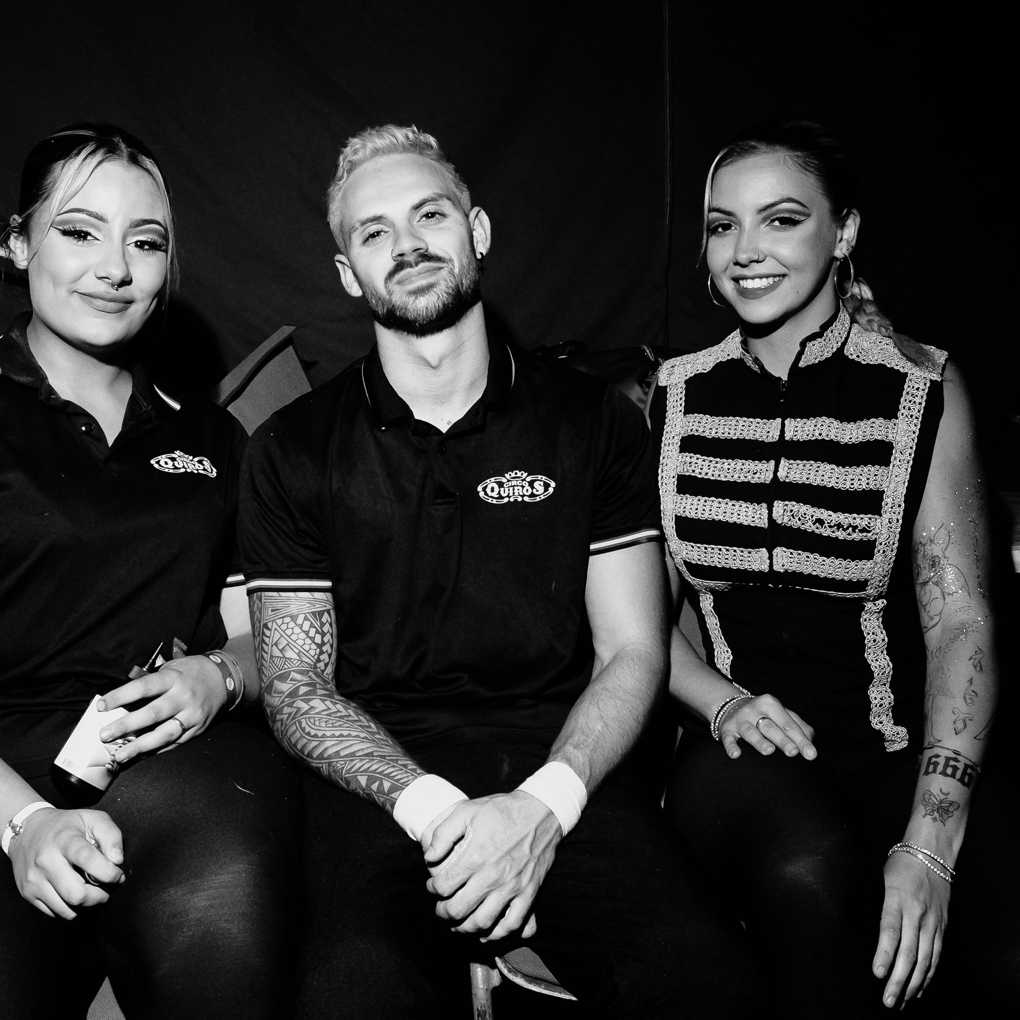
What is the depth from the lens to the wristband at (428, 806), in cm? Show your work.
Edges: (399, 825), (449, 781)
Real size across the view ≈ 6.7 cm
Size in pixels = √((449 - 399)² + (825 - 781)²) = 67 px
Focal length ≈ 1150 px
Distance from the camera = focal length × real size / size in pixels = 1150 × 6.7 / 67 = 115.0 cm
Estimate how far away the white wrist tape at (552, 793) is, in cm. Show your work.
Edges: (532, 774), (577, 822)
Real size across the view ≈ 6.7 cm
Size in pixels = √((577 - 532)² + (822 - 774)²) = 66 px
Distance from the camera = focal length × real size / size in pixels = 1150 × 6.7 / 66 = 116.7 cm
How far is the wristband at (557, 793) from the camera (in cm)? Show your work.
Edges: (531, 775), (576, 823)
Real size across the view ≈ 6.8 cm
Size in pixels = √((576 - 531)² + (823 - 775)²) = 66 px
Distance from the camera = focal length × real size / size in pixels = 1150 × 6.8 / 66 = 118.5 cm
